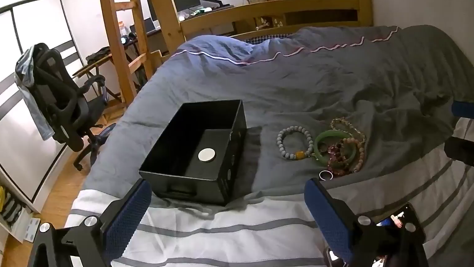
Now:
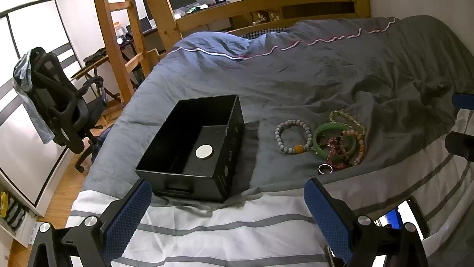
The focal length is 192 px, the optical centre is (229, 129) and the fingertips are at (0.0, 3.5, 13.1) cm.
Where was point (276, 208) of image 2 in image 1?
[277, 212]
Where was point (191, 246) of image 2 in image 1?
[192, 247]
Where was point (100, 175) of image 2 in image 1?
[101, 175]
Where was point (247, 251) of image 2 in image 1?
[247, 253]
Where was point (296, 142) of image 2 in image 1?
[297, 148]
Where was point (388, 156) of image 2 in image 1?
[386, 164]
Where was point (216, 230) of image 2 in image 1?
[217, 233]
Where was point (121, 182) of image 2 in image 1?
[122, 183]
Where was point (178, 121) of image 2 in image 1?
[181, 123]
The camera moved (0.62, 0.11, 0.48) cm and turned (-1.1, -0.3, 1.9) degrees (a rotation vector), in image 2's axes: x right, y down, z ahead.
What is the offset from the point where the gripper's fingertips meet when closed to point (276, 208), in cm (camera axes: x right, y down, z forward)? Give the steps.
Match in image 1: (277, 212)
Lens distortion: small
Without the rotation = (277, 212) rotated by (1.1, 0.3, -1.9) degrees = (280, 206)
Disparity in x = 280 - 276 = 4 px, too small to triangulate
Depth ~ 20.5 cm
Right of the camera ~ 5.6 cm
Down from the camera ~ 9.2 cm
From the fingertips = (right, down, depth) - fingertips = (5.6, 9.2, 20.5) - (0.0, 3.5, 13.1) = (5.6, 5.7, 7.4) cm
Between the fingers? no
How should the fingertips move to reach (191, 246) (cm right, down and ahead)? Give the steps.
Match in image 1: (192, 247)
Lens distortion: too large to triangulate
Depth ~ 18.4 cm
Right of the camera ~ -4.2 cm
Down from the camera ~ 13.2 cm
From the fingertips = (right, down, depth) - fingertips = (-4.2, 13.2, 18.4) - (0.0, 3.5, 13.1) = (-4.2, 9.7, 5.3) cm
Between the fingers? no
